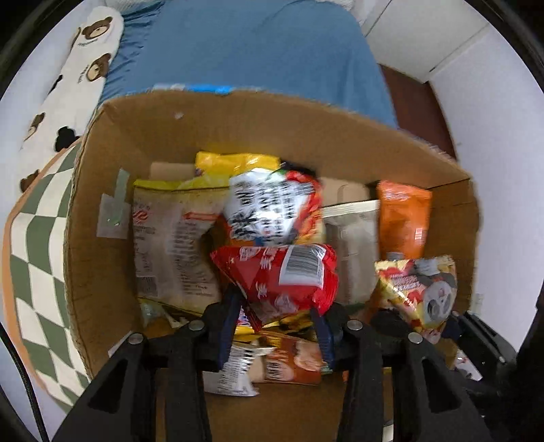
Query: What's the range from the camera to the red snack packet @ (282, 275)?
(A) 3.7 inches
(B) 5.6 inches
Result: A
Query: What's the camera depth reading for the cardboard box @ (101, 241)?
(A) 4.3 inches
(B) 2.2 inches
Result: A
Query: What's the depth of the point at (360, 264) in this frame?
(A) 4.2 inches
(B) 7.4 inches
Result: B
